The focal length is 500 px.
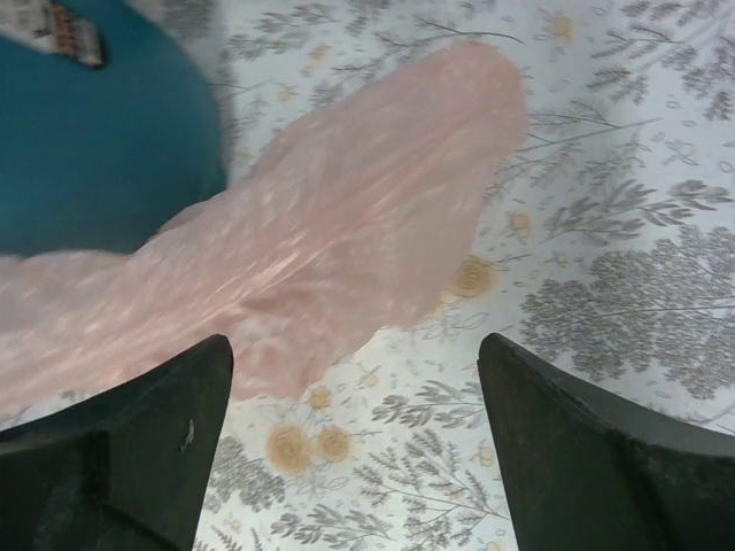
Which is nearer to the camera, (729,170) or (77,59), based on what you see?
(77,59)

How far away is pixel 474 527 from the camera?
1.181 ft

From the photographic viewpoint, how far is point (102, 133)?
0.920ft

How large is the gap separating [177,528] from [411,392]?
283 mm

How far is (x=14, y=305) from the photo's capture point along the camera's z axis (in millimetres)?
260

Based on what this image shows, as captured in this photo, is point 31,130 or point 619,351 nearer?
point 31,130

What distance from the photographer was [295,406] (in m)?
0.406

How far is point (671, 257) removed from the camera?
0.313 m

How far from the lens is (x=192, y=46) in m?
0.428

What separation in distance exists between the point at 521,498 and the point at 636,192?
0.881 ft

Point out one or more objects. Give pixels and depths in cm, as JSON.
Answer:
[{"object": "small sticker", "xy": [41, 28], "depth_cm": 23.7}, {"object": "trash bin", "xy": [14, 149], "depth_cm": 23.4}]

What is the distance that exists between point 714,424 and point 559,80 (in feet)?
0.785

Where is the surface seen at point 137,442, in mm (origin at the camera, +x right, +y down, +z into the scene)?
(-40, 29, 84)

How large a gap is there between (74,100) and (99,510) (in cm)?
25.3

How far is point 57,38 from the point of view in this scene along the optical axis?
0.809 feet

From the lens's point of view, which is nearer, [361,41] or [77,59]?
[77,59]

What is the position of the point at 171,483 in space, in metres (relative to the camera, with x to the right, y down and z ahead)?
(-0.040, 0.042, 0.099)

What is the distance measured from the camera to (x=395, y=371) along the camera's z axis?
1.235 feet
